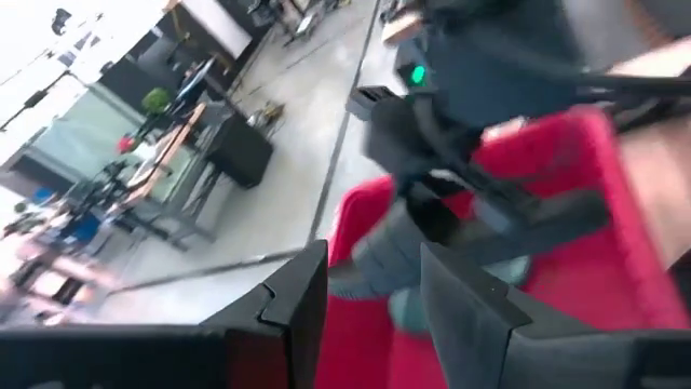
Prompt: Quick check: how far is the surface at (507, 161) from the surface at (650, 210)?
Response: 0.22 metres

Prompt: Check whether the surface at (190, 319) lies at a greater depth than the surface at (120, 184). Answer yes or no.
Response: no

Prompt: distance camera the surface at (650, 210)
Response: 0.52 metres

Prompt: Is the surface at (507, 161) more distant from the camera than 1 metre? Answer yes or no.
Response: no

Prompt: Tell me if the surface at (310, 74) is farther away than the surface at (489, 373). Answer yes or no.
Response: yes

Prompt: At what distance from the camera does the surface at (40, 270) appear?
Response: 4.12 metres

